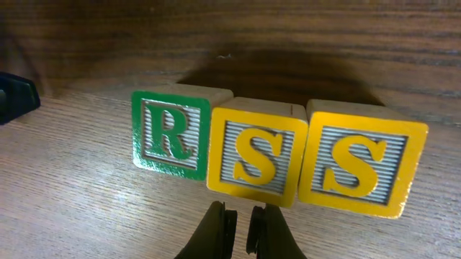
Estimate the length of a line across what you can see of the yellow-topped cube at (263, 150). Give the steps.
Actual size ≈ 3.0 cm
Edges: (210, 142), (302, 157)
Size in pixels = √((302 − 210)² + (157 − 142)²) = 93 px
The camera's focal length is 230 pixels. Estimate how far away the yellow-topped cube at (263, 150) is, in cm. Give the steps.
Distance from the camera = focal length × actual size / size in pixels = 230 × 3.0 / 93 = 7.4 cm
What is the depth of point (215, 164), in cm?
8.1
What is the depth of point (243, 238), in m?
0.122
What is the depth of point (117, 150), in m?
0.130
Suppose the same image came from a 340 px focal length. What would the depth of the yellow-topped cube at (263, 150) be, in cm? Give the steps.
Distance from the camera = focal length × actual size / size in pixels = 340 × 3.0 / 93 = 11.0 cm
